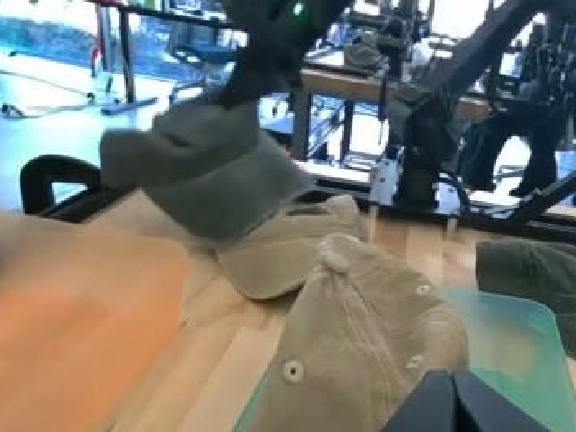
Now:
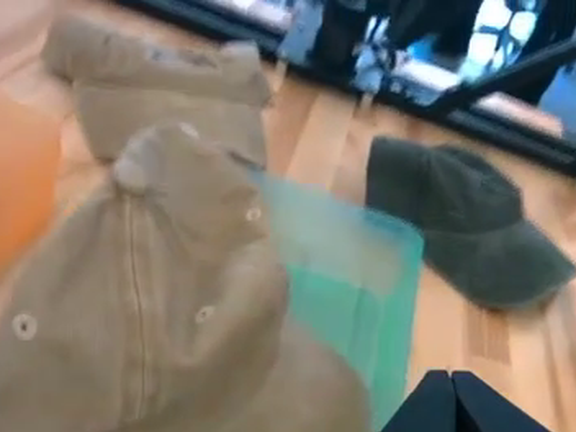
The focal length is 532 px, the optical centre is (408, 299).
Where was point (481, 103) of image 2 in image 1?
[552, 209]
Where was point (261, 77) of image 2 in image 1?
[360, 221]
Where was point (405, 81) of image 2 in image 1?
[480, 202]
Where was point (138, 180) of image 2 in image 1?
[341, 262]
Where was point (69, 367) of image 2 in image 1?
[331, 400]
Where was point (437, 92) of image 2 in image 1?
[510, 207]
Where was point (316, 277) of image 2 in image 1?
hidden
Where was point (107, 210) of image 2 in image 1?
[326, 284]
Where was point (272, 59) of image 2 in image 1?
[365, 206]
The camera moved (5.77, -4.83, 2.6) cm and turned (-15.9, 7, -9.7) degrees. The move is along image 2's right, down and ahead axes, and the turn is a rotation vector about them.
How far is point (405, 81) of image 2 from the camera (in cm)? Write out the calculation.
Same point in image 1: (480, 202)
Lens distortion: small
Corrected for the turn = (480, 202) rotated by (15.9, -7, 9.7) degrees = (448, 49)
Parallax in x = 448 − 405 = 43 px
Pixels from centre = 448 − 408 = 40 px
Depth = (focal length × move right − pixels from centre × move ahead) ÷ parallax = (532 × 5.77 − 40 × 2.6) ÷ 43 = (3069.64 − 104) ÷ 43 = 2965.64 ÷ 43 = 69.0 cm
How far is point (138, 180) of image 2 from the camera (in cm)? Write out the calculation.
Same point in image 1: (341, 262)
Lens distortion: small
Corrected for the turn = (341, 262) rotated by (15.9, -7, 9.7) degrees = (288, 86)
Parallax in x = 288 − 138 = 150 px
Pixels from centre = 288 − 408 = -120 px
Depth = (focal length × move right − pixels from centre × move ahead) ÷ parallax = (532 × 5.77 − (-120) × 2.6) ÷ 150 = (3069.64 − (-312)) ÷ 150 = 3381.64 ÷ 150 = 22.5 cm
